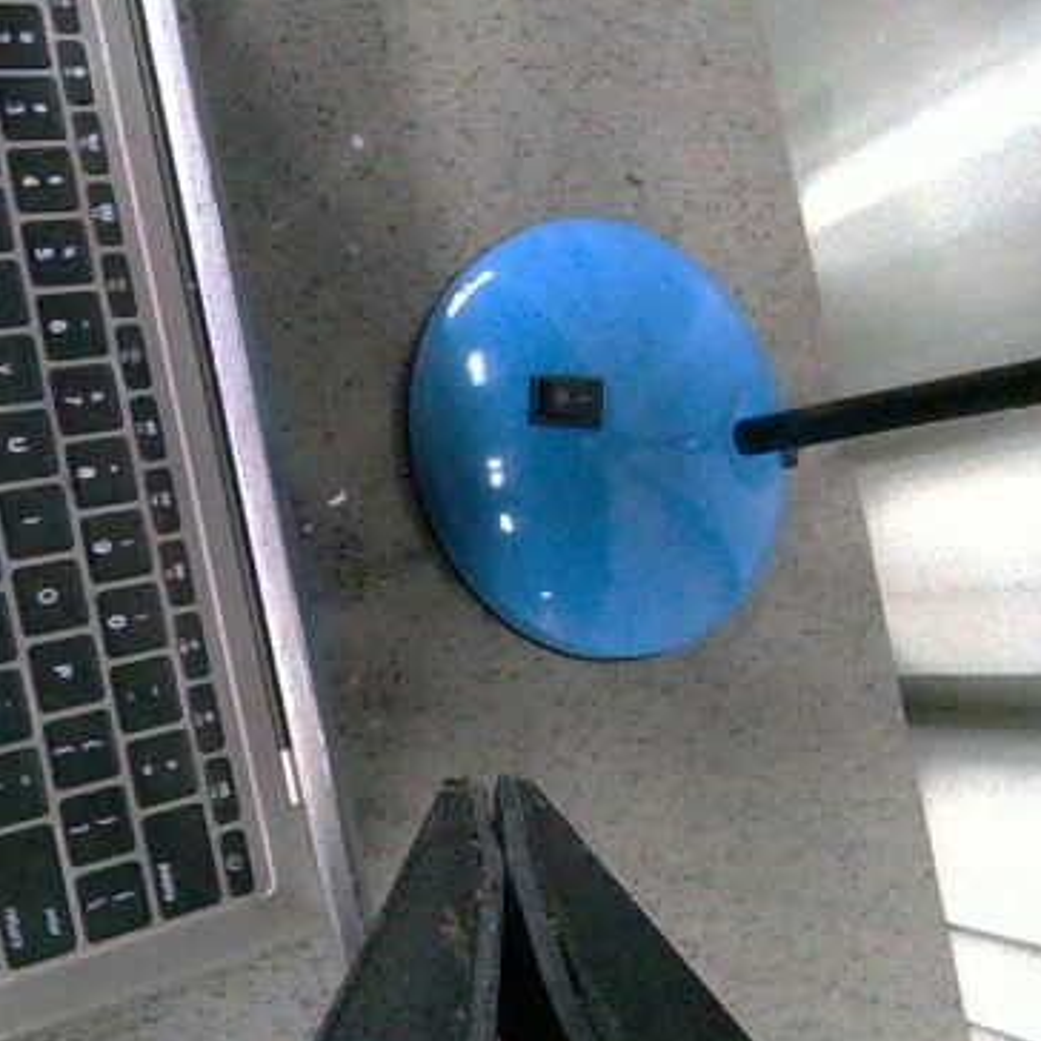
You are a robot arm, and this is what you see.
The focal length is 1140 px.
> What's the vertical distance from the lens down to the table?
Roughly 28.5 centimeters.
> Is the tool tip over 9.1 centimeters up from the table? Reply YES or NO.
YES.
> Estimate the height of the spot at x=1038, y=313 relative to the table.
Roughly 6.6 centimeters.
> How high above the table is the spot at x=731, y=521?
Roughly 2.1 centimeters.
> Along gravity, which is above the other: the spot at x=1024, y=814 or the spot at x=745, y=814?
The spot at x=1024, y=814.
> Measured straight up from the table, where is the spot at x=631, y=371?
Roughly 2.6 centimeters.
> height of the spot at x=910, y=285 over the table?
Roughly 3.0 centimeters.
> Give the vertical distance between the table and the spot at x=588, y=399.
Roughly 3.4 centimeters.
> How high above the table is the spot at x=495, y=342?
Roughly 1.9 centimeters.
